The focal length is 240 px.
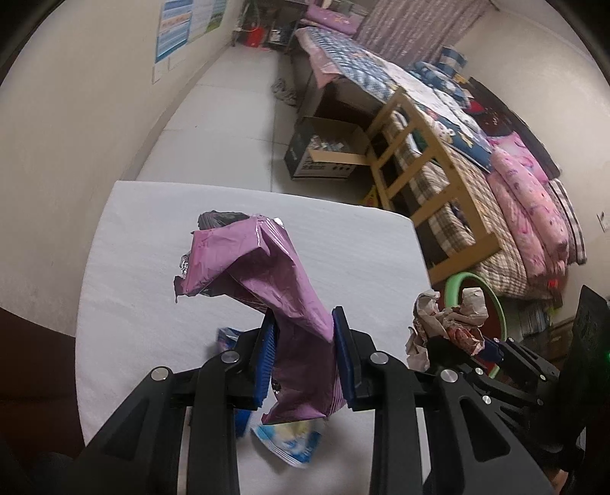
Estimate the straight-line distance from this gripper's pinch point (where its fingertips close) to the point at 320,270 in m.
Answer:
0.188

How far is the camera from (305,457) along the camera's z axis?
17.7 cm

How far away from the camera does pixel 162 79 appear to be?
2.191 feet

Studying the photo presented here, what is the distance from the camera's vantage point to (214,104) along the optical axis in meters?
1.077

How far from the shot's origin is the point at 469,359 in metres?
0.120

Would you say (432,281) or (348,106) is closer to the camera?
(432,281)

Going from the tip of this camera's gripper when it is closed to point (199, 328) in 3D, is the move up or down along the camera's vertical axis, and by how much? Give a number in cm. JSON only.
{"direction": "down", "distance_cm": 4.4}

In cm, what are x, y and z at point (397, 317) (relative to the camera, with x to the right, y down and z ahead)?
(13.7, 9.2, 32.8)

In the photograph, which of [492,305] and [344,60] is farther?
[344,60]

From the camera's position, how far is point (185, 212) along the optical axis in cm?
28.1

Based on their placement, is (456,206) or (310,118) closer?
(456,206)

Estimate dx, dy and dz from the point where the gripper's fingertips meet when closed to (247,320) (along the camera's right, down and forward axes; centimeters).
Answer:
(-6.7, 3.8, 12.4)

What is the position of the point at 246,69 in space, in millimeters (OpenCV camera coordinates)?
(-484, -1531, 1416)

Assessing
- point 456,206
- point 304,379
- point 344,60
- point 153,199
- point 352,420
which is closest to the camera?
point 304,379

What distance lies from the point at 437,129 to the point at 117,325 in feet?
4.544

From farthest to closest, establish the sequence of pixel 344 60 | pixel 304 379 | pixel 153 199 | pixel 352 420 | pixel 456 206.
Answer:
pixel 344 60 > pixel 456 206 > pixel 153 199 > pixel 352 420 > pixel 304 379

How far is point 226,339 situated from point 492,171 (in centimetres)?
160.2

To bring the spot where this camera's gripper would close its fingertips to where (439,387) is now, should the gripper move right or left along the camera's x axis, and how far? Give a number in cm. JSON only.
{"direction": "right", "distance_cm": 4.4}

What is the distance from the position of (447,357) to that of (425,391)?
9.3cm

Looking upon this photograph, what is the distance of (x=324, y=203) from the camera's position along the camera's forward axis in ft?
1.218

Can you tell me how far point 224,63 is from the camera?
1.385 meters

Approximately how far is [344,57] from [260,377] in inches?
51.57

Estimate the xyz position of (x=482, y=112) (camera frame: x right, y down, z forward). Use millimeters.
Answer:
(1977, -1629, 1687)

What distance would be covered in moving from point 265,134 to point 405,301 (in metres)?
1.082

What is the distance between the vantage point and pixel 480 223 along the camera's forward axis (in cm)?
45.0

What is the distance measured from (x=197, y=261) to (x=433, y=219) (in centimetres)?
67.0

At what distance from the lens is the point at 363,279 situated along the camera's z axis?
0.336 meters
